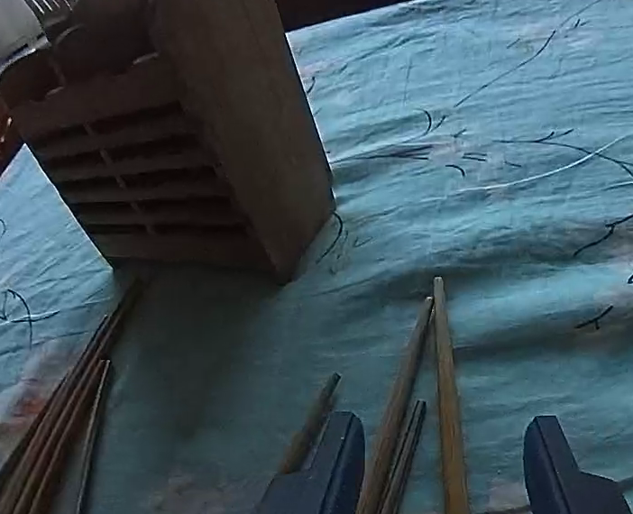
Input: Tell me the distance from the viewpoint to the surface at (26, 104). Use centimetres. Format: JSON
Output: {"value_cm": 25.2}
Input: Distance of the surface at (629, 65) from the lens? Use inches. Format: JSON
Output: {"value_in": 11.4}
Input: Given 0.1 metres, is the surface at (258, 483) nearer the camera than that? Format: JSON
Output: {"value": false}
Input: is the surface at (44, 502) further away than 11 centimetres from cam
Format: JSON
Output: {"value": true}
